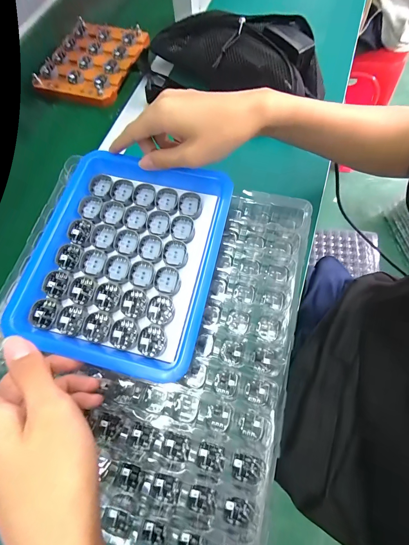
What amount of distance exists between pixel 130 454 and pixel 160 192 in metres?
0.262

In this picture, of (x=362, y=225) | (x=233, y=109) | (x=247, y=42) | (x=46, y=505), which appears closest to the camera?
(x=46, y=505)

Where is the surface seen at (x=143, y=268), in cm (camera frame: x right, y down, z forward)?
(-6.3, -0.4, 26.6)

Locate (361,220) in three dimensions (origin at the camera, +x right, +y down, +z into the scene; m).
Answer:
(0.674, -0.224, 1.113)

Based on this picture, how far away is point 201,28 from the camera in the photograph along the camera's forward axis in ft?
1.351

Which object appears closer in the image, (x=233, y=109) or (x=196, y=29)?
(x=233, y=109)

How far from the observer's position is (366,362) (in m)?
0.323

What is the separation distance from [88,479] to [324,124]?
335 mm

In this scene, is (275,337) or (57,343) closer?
(57,343)

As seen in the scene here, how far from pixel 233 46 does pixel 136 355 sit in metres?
0.436

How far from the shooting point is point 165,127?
238 mm

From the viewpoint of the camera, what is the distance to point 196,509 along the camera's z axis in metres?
0.223

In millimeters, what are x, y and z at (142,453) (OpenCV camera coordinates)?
(-56, 166, 237)

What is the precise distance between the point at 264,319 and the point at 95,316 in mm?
180

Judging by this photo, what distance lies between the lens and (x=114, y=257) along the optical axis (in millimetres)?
268

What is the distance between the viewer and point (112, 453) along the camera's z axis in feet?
0.781

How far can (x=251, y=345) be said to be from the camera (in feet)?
0.956

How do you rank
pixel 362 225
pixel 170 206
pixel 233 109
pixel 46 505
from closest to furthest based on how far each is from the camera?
pixel 46 505 → pixel 233 109 → pixel 170 206 → pixel 362 225

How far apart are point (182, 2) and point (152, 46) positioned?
14.6 centimetres

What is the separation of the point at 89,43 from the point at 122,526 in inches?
27.91

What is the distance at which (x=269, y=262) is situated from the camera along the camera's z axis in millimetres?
310

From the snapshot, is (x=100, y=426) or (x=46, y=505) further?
(x=100, y=426)

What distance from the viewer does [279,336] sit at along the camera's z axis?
291mm
